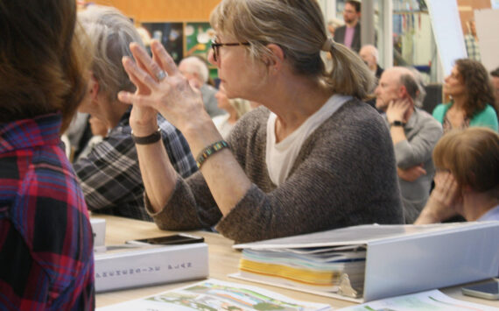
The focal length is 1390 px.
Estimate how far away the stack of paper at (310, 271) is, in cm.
202.4
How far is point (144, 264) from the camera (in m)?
2.056
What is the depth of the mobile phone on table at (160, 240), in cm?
216.1
